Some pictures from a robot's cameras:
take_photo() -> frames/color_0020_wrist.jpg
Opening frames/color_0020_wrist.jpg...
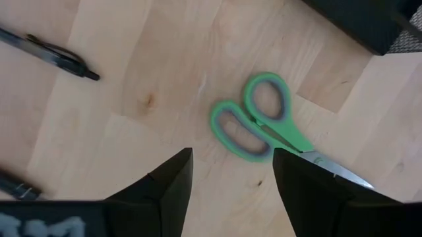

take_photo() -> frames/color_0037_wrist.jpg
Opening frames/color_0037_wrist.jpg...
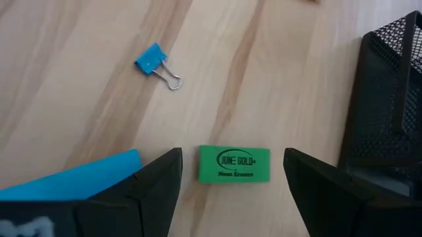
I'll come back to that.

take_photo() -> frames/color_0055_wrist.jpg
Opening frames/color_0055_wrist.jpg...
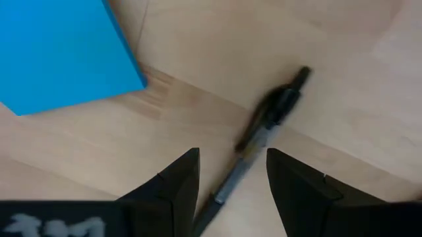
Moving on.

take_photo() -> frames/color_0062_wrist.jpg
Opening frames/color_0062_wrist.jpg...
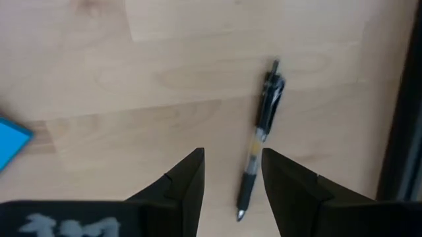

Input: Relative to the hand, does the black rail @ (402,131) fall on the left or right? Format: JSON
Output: {"answer": "right"}
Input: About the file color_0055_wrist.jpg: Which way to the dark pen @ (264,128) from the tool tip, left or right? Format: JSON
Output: {"answer": "right"}
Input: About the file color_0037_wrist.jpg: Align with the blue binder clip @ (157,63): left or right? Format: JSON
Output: {"answer": "left"}
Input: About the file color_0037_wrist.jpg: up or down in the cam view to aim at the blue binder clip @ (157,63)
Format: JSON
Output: {"answer": "up"}
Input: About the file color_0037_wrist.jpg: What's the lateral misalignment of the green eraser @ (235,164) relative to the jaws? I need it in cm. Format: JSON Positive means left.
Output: {"left_cm": -0.2}
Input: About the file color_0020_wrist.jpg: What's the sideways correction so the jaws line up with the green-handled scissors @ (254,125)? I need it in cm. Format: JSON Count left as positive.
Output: {"left_cm": -2.6}
